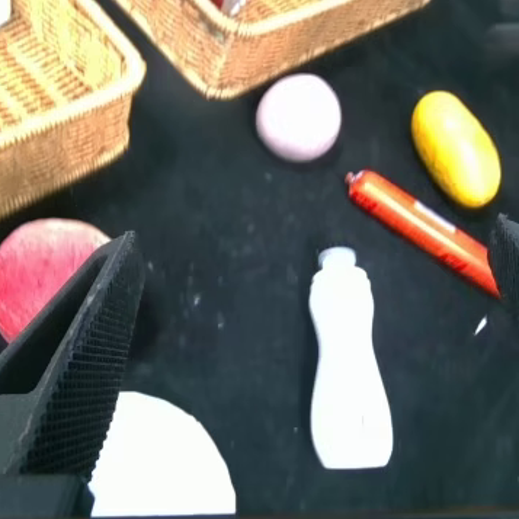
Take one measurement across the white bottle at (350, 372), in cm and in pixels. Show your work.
Physical span ≈ 13.8 cm
Edges: (349, 249), (352, 468)
Apparent span = √((352 - 349)² + (468 - 249)²) = 219 px
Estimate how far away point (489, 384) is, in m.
0.352
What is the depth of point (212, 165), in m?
0.347
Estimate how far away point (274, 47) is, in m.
0.372
